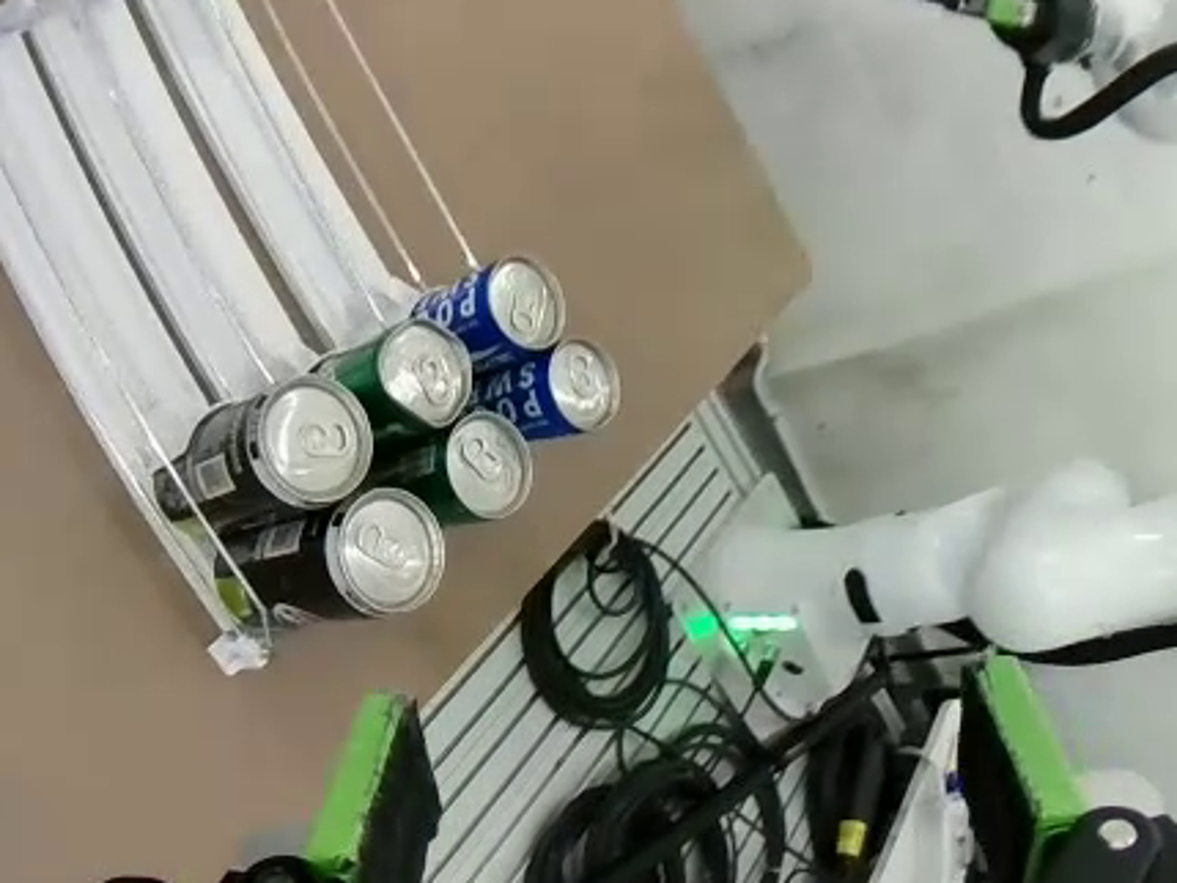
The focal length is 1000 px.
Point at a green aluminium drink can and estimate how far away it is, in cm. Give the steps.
Location: (410, 374)
Edge pixels: (379, 336), (424, 436)
Span in the image = sqrt((424 - 379)**2 + (436 - 336)**2) = 110 px
Actual span ~ 4.9 cm
Distance = focal length * actual span / span in the image = 1000 * 4.9 / 110 = 44.5 cm
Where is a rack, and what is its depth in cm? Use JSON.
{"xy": [94, 100], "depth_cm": 45.4}
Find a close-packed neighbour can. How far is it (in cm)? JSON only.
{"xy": [281, 451], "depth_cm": 37.2}
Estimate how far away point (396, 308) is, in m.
0.571
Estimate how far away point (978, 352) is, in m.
2.026
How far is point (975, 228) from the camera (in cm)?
190.7
